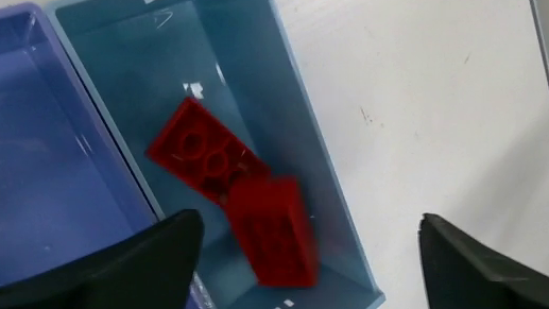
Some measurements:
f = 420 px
- lateral move to align with the light blue end bin at column 302, row 144: Left: 0.4cm.
- the darker blue bin at column 40, row 171 left or right of hand: Left.
- the light blue end bin at column 302, row 144 forward separation from the gripper tips along the approach axis: 5.2cm.
- the darker blue bin at column 40, row 171 depth along approach from fingertips: 3.1cm.
